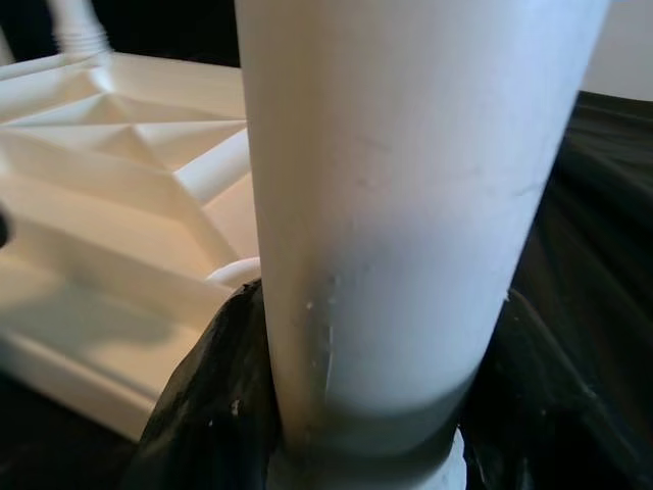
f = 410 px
Can you tell how far the spot at pixel (514, 309) is from the camera? Report lengths in inches.
2.6 in
Guess how far the leg at (408, 203) is from the lens. Report lengths in inches.
1.9 in
Work out how far the spot at pixel (515, 337) is from the camera's viewpoint. Report lengths in inches.
2.4 in
From where this photo was taken, how far away is the spot at pixel (287, 355)? Report lengths in inches.
2.4 in
Tell me the distance from the camera to the spot at pixel (422, 451). Report lengths in inches.
2.6 in
Need depth of the spot at pixel (296, 458) from the camera. Report lengths in inches.
2.7 in
What's the distance to the spot at pixel (484, 456) from the camera position? Report lengths in inches.
2.5 in
